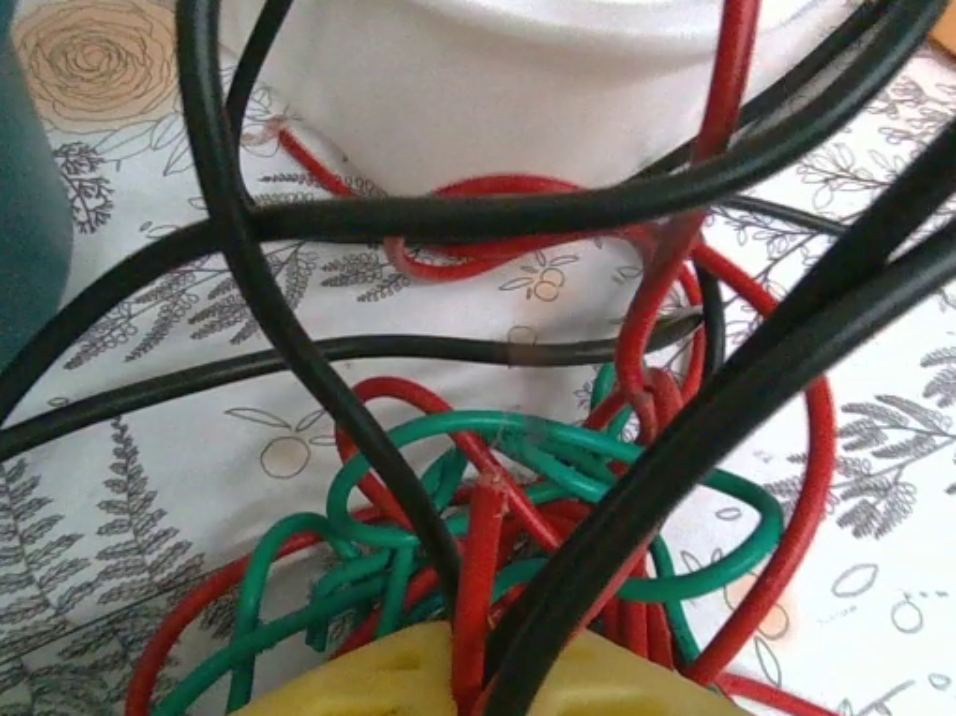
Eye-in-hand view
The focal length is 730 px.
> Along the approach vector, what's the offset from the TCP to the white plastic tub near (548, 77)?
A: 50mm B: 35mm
A
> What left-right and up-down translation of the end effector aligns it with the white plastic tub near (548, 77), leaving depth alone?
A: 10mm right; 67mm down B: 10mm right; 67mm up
B
